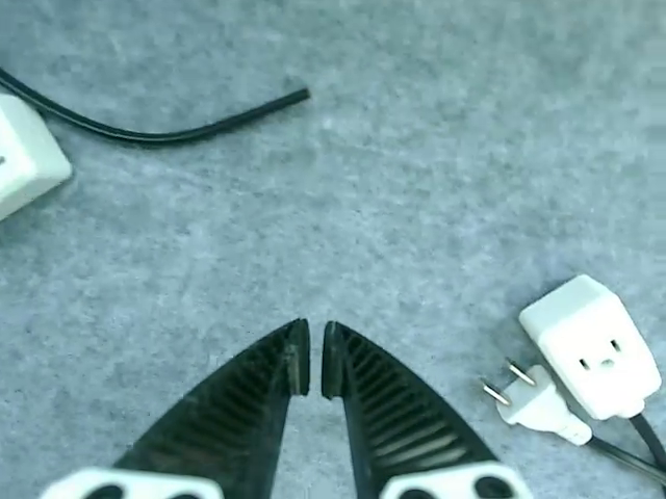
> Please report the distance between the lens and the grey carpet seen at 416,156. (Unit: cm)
15.9 cm
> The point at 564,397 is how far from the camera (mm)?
186 mm
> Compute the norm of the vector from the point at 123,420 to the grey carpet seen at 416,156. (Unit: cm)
15.3 cm
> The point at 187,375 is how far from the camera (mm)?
182 mm
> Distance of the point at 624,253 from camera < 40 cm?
Yes
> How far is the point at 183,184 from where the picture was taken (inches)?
6.3 in
